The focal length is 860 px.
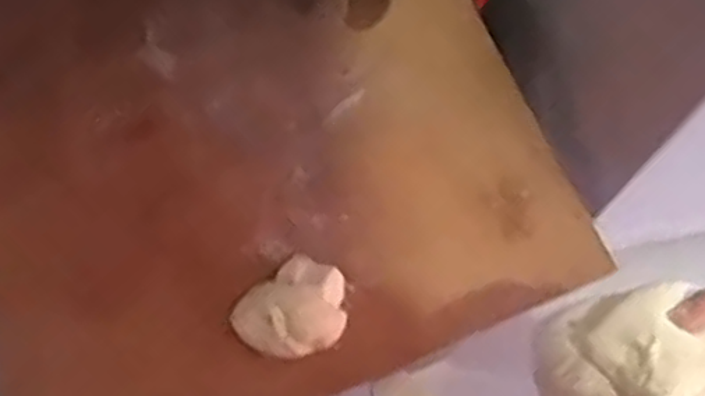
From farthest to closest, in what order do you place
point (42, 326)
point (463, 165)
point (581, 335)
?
point (463, 165) → point (42, 326) → point (581, 335)

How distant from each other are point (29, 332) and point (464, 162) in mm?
464

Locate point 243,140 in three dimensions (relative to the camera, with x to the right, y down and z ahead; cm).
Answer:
(-12.0, -6.4, 95.0)

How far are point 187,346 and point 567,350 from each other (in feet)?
1.402

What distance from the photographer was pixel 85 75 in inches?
37.95

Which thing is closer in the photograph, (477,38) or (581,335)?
(581,335)

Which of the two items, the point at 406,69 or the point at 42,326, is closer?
the point at 42,326

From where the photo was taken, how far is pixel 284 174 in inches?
36.71

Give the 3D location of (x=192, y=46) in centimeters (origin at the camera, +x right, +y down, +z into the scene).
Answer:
(-18.0, -17.1, 98.1)

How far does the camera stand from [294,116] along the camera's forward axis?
0.960 metres

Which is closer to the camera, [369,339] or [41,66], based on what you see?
[369,339]

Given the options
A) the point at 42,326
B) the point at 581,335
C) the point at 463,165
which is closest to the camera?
the point at 581,335

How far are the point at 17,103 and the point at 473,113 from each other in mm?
494

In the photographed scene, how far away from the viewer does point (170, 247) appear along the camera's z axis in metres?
0.881

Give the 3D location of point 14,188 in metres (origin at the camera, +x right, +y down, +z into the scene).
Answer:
(-0.350, -0.009, 0.903)

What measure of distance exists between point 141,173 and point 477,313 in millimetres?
383

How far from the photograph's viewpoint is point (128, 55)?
971mm

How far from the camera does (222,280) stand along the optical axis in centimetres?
86.6

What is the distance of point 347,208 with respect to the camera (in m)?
0.921

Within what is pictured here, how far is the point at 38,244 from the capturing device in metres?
0.870

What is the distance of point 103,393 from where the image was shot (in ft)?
2.655

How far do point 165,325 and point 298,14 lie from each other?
38.2 centimetres

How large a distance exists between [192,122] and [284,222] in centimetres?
16.0
